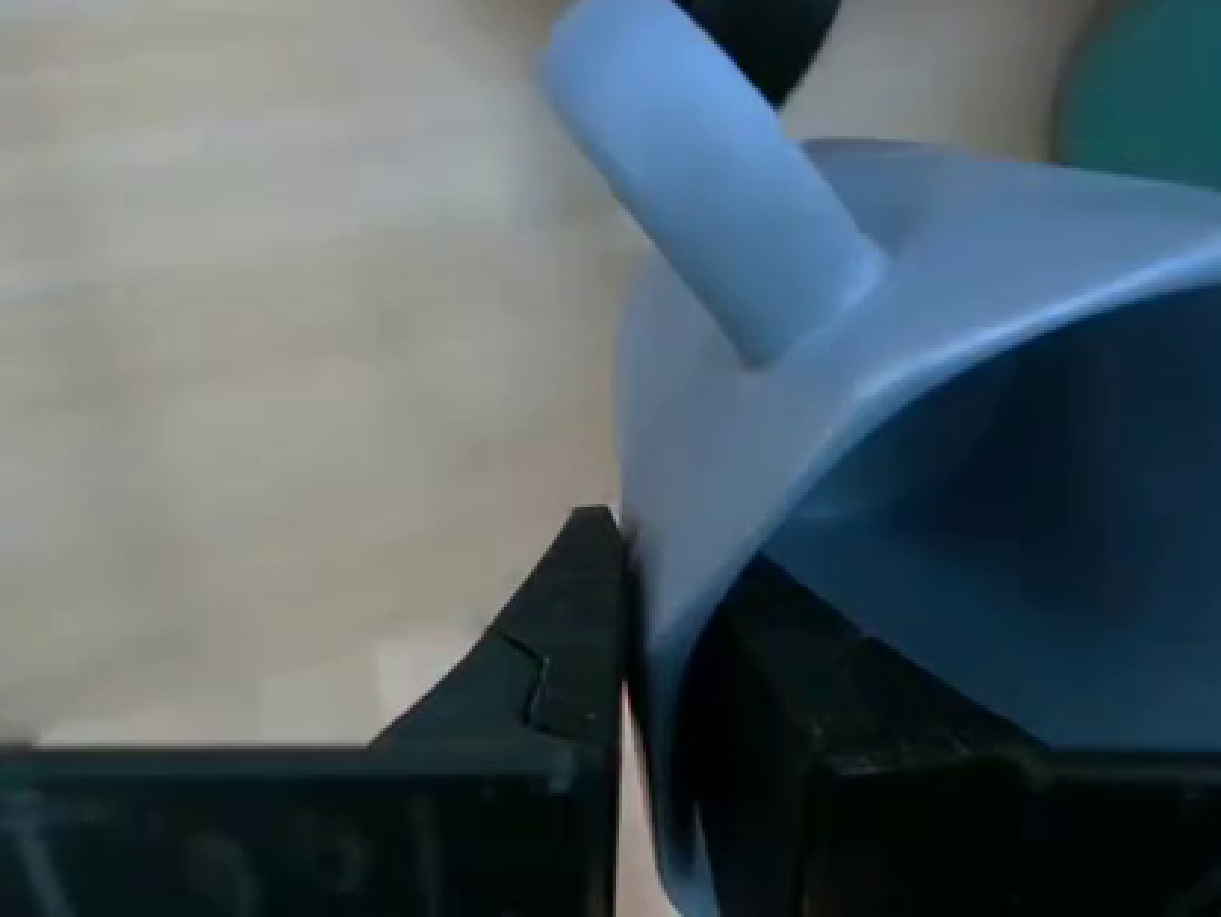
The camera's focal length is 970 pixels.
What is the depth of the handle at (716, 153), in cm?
7.4
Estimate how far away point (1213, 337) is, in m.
0.111
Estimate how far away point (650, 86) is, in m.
0.073
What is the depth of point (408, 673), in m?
0.210
